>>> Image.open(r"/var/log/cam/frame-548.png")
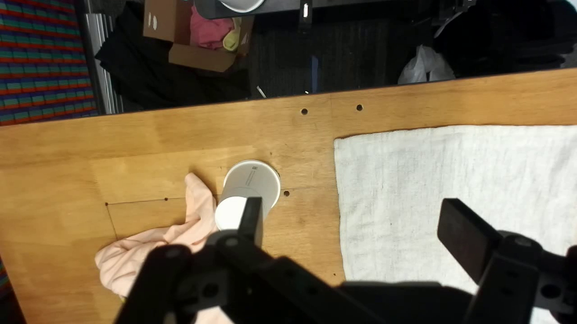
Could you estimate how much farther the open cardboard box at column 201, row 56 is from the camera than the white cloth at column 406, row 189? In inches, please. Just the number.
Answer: 27.1
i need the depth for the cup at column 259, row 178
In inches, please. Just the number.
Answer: 19.1
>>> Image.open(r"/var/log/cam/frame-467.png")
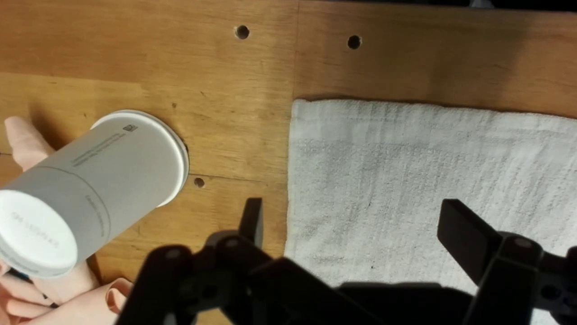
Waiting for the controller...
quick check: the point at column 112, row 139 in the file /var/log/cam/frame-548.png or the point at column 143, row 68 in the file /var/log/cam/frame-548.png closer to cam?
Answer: point at column 112, row 139 in the file /var/log/cam/frame-548.png
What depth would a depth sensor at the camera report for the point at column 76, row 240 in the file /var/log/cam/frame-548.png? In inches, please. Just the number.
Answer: 23.1
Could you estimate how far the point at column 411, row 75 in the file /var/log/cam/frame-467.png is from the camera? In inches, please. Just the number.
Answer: 9.4
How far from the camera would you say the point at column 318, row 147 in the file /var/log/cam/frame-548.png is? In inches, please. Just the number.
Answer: 20.1
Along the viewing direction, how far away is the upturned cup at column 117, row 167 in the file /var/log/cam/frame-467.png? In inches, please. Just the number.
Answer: 9.2
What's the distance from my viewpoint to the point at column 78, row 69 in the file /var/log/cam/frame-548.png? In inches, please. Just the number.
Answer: 48.2
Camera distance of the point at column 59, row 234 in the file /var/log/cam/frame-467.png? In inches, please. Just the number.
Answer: 7.5
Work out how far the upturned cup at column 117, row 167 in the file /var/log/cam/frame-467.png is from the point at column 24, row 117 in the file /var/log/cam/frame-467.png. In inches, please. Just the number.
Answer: 4.9
